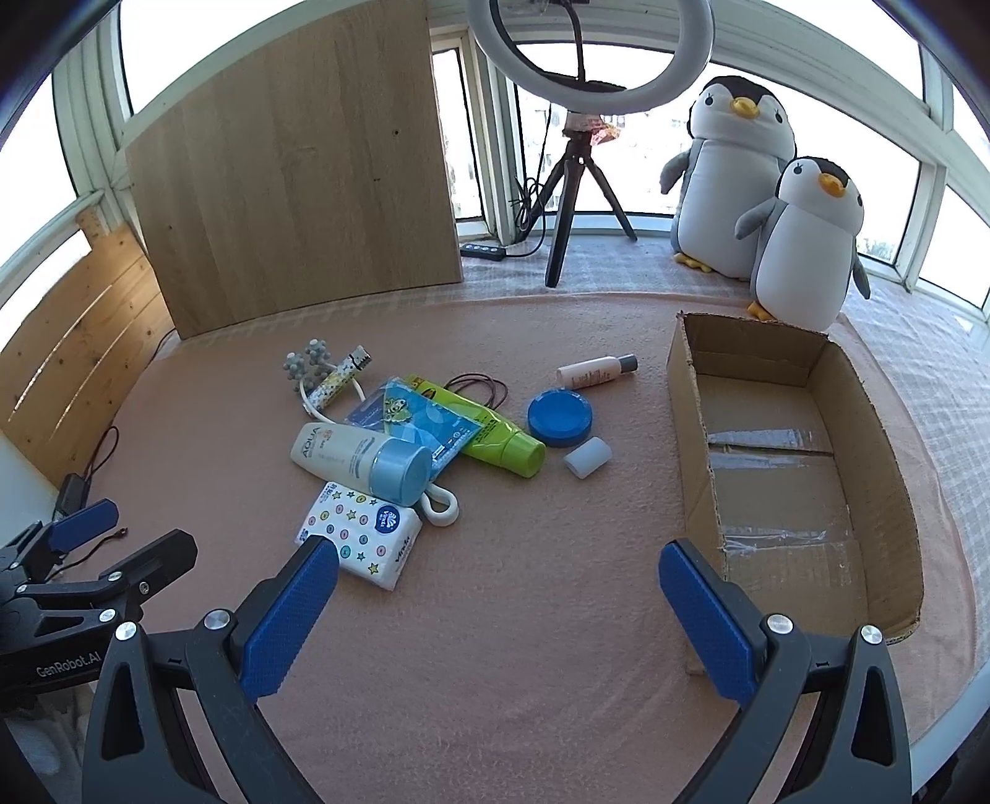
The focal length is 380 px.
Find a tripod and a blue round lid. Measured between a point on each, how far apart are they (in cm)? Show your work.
Tripod: pixel (572, 166), depth ≈ 36.4 cm
Blue round lid: pixel (558, 414), depth ≈ 28.9 cm
Difference in the image plane ≈ 30.0 cm
Depth difference = 36.4 − 28.9 = 7.5 cm
Straight-line distance = √(difference in the image plane² + depth difference²) = √(30.0² + 7.5²) = 30.9 cm
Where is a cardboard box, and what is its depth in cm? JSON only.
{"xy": [796, 495], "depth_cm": 22.2}
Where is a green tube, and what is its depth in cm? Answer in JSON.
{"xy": [503, 444], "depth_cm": 26.4}
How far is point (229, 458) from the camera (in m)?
0.32
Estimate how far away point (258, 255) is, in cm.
42.7
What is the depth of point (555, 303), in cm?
40.3
